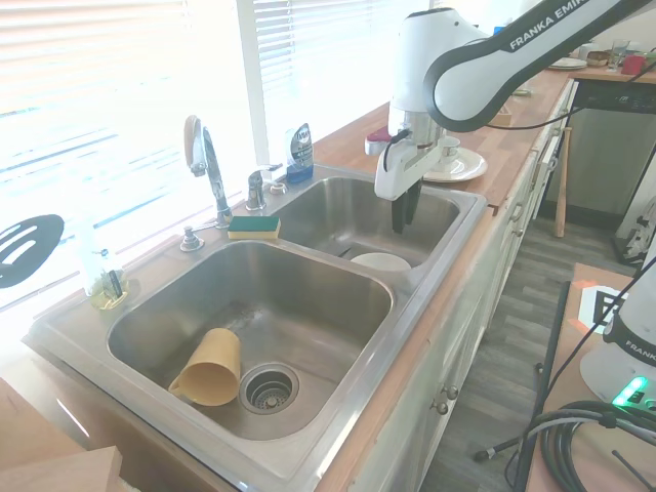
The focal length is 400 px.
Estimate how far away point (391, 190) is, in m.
0.613
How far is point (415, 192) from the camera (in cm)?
73.0
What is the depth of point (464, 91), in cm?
46.9
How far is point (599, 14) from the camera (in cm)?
40.3
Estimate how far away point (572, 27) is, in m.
0.415
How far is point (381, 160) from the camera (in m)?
0.605
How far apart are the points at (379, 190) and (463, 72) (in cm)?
21.0
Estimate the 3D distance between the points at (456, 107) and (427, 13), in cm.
15.4
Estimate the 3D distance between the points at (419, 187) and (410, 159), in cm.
10.3
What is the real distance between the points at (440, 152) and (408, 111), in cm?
15.8
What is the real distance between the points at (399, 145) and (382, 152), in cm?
2.8
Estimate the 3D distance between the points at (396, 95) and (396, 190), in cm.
14.2
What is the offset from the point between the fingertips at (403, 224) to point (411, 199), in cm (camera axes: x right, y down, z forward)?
1.3, -4.7, -0.9
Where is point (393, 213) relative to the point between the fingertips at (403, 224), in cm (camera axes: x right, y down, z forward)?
-2.6, -1.8, -4.2
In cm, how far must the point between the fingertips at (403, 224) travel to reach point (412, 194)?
5.9
